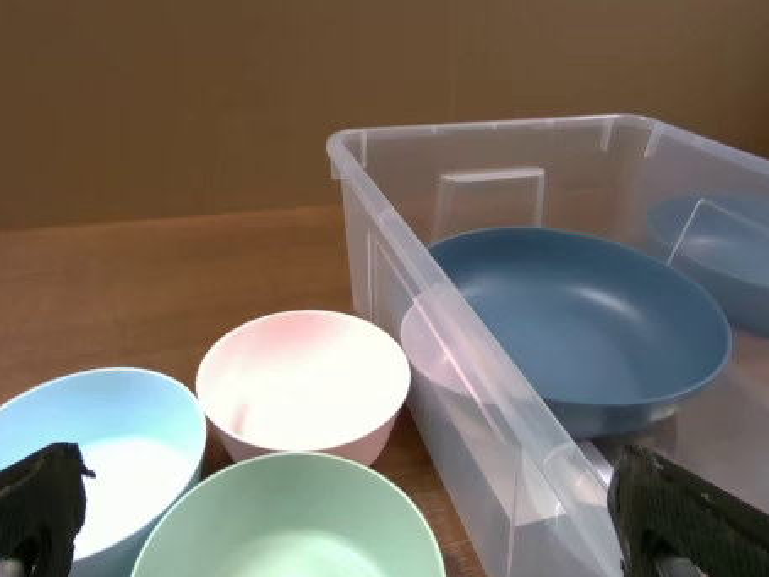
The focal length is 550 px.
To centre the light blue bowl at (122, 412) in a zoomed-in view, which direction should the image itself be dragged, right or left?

right

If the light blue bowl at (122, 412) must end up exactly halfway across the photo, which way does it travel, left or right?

right

